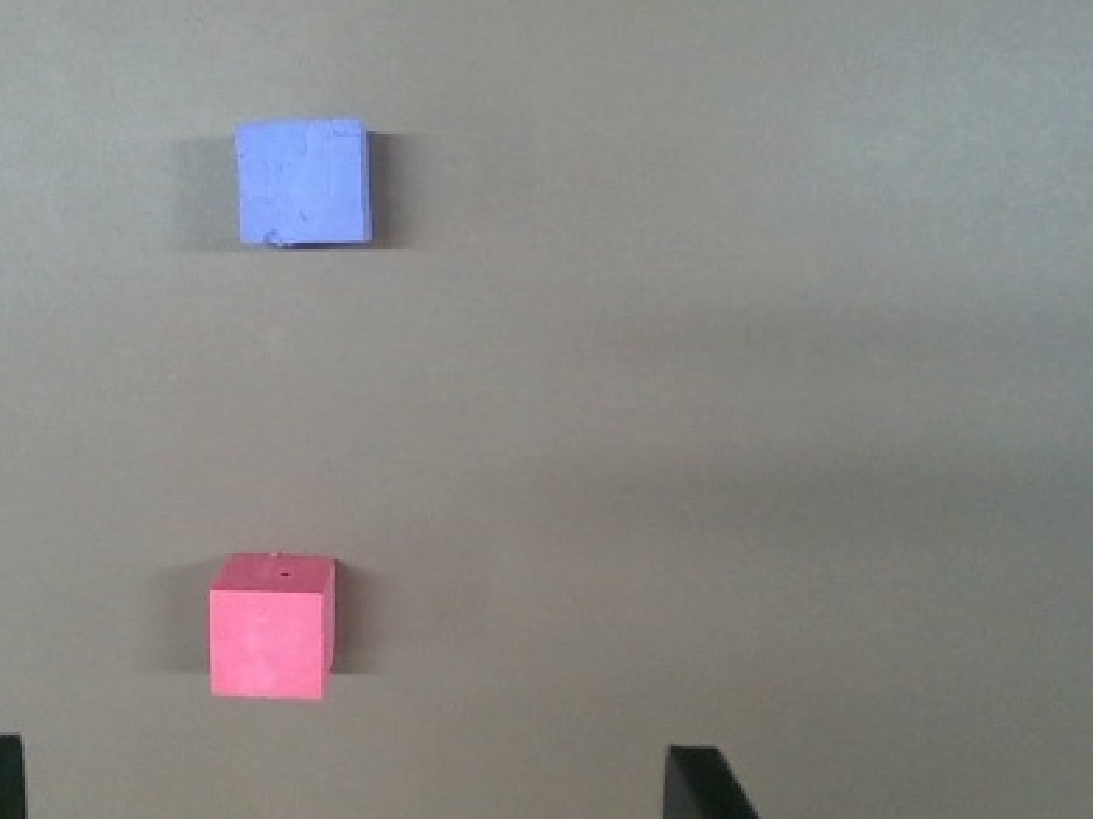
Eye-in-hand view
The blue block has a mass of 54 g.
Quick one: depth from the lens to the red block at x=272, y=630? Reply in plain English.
Roughly 0.565 m from the viewpoint.
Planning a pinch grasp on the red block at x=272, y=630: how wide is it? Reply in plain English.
It measures about 0.067 m.
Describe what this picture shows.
A blue block and a pink block sit apart on a plain grey-brown surface, with the dark tips of a gripper visible at the bottom edge.
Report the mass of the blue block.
The blue block has a mass of 54 g.
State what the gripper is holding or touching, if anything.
The gripper isn't holding or touching anything.
